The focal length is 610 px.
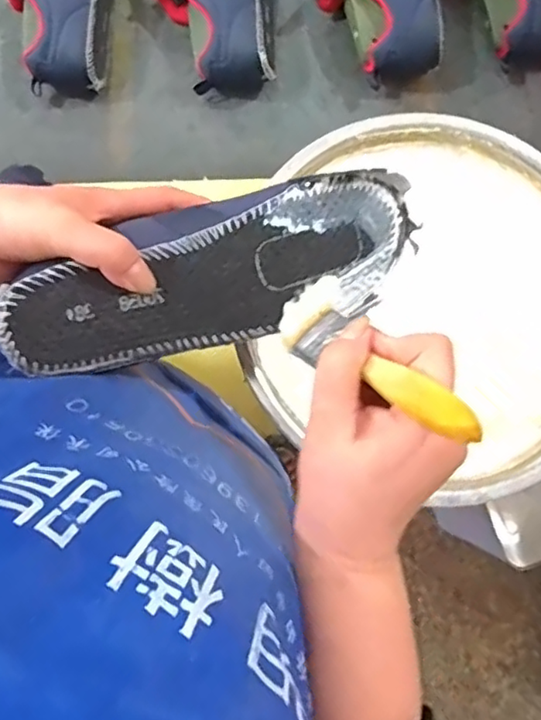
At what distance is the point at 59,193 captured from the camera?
0.35 meters

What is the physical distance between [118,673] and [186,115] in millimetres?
638

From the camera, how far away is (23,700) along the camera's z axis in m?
0.17

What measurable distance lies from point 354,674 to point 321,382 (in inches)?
5.26

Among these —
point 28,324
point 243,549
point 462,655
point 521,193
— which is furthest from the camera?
point 462,655

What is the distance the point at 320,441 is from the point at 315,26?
1.985 feet

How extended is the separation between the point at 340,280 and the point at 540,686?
1306 mm

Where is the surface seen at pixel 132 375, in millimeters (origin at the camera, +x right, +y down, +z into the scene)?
(-87, 9, 385)

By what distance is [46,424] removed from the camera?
288mm

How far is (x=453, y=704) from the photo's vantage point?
1345 millimetres

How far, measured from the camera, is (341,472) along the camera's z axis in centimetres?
30.4

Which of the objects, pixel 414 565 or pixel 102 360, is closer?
pixel 102 360

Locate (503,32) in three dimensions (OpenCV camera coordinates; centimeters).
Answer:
(27.1, -38.1, 68.0)

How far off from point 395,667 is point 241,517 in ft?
0.33

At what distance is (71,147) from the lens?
680mm

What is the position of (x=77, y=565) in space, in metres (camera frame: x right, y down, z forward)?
(-0.064, 0.067, 0.210)

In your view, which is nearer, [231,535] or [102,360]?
[231,535]

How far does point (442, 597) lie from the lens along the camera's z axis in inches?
53.83

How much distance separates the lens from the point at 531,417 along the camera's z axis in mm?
552

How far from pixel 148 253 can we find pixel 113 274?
0.03 metres

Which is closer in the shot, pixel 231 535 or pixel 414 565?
pixel 231 535

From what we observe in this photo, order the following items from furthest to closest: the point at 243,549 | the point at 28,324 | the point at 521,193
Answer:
the point at 521,193
the point at 28,324
the point at 243,549

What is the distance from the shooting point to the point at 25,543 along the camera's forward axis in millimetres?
206
